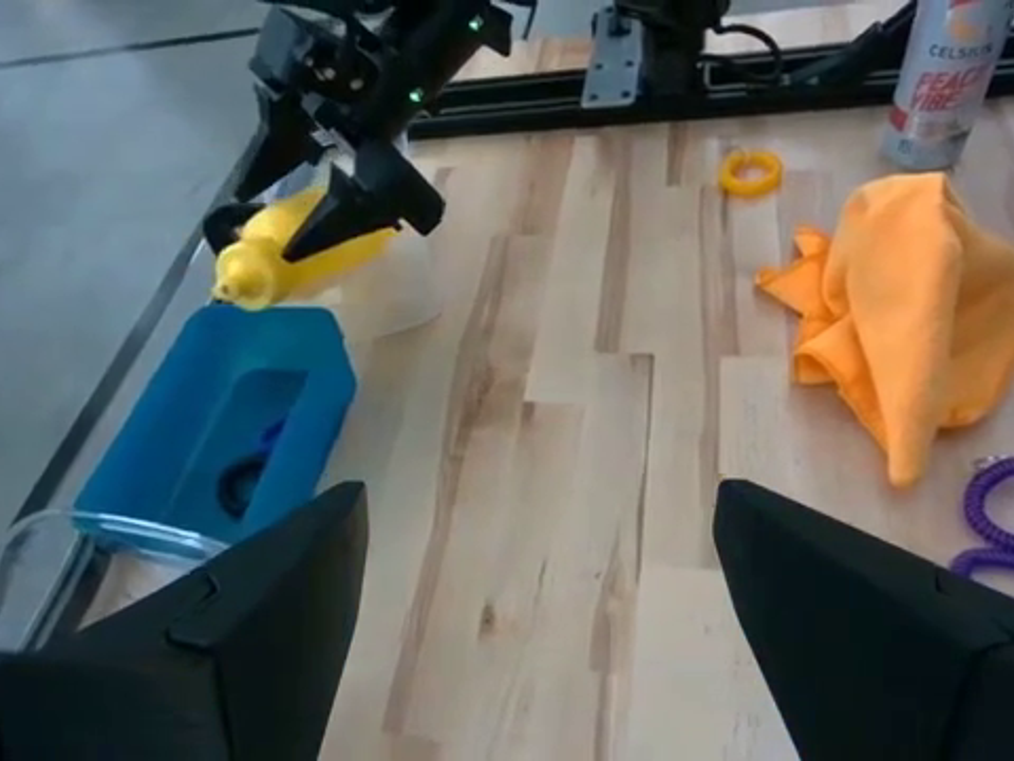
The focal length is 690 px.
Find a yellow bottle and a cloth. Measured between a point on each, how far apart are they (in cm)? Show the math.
Yellow bottle: pixel (258, 277), depth: about 47.6 cm
Cloth: pixel (911, 292), depth: about 35.8 cm
Difference in the image plane: about 38.3 cm
Depth difference = 47.6 - 35.8 = 11.8 cm
Distance = sqrt(difference in the image plane^2 + depth difference^2) = sqrt(38.3^2 + 11.8^2) = 40.1 cm
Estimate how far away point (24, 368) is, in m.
2.05
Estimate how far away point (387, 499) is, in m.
0.46
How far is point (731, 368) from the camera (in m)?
0.46
